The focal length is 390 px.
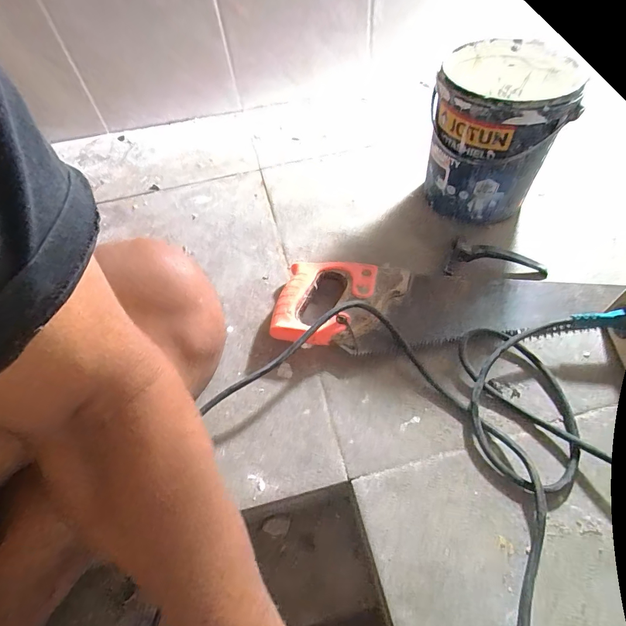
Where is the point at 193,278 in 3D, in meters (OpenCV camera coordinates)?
(-0.101, -0.029, 0.335)

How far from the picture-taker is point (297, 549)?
0.420m

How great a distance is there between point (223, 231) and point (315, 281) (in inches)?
7.18

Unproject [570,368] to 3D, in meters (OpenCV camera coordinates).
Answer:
(0.276, 0.059, 0.421)

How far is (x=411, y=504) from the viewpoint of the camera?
35.3 centimetres

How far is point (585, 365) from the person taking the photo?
42.2 cm

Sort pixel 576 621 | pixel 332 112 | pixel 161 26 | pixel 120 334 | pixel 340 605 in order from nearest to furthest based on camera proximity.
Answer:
pixel 120 334
pixel 576 621
pixel 340 605
pixel 161 26
pixel 332 112

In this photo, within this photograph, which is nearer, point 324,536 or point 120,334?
point 120,334

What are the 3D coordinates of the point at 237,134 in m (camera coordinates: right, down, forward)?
(-0.134, -0.319, 0.702)

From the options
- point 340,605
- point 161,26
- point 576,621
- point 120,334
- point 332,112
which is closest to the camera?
point 120,334

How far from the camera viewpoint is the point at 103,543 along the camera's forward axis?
0.787ft

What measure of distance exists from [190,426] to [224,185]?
48.1cm

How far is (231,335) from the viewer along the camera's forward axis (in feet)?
1.543

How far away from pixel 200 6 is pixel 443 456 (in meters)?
0.757

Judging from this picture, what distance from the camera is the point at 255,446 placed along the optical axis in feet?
1.282

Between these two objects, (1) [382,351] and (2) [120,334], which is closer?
(2) [120,334]

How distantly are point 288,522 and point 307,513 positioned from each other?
0.022 m

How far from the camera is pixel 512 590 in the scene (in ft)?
1.023

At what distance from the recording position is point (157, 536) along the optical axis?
0.235m

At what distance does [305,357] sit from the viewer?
17.62 inches

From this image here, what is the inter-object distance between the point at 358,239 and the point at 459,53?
0.892 feet

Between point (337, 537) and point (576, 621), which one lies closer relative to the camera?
point (576, 621)

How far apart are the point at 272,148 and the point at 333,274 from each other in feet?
1.037
